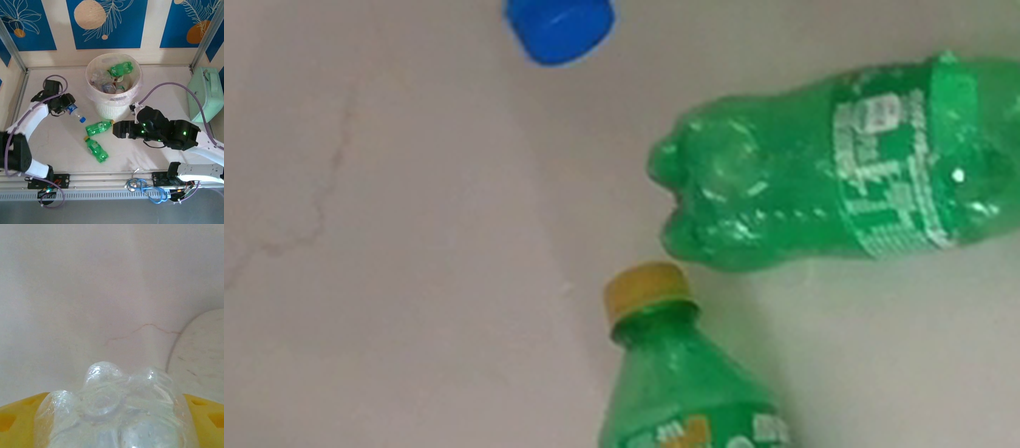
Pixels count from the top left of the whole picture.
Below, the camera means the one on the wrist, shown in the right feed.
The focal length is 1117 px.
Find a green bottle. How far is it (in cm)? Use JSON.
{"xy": [913, 163], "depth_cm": 32.0}
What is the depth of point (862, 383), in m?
0.372
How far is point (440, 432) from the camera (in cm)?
47.8
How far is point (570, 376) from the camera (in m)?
0.444
